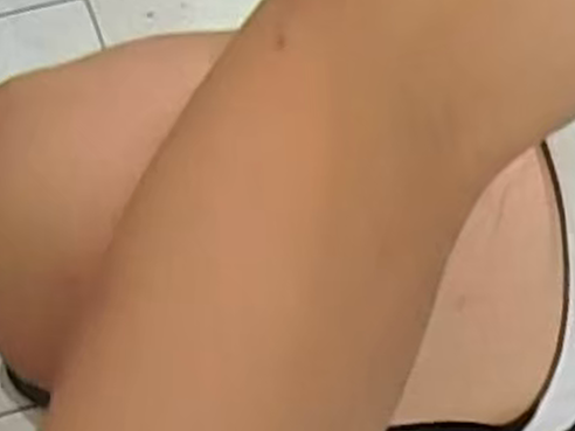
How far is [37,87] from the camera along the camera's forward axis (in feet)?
0.864

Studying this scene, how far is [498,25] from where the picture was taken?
0.587 ft

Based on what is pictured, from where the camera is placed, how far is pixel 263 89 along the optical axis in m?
0.194

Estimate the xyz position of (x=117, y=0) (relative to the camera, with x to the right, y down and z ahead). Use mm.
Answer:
(-171, -217, 908)

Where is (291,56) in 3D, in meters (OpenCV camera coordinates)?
(0.001, -0.033, 0.193)

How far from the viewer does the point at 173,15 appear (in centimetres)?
92.5

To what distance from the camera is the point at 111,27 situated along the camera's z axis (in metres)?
0.896

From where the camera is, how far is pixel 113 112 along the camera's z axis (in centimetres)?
25.2

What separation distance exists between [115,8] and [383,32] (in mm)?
765

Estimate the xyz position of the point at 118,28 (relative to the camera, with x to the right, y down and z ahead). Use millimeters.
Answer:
(-168, -186, 897)

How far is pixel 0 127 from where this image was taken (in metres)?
0.254

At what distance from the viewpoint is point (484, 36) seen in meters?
0.181

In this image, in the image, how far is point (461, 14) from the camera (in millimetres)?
179
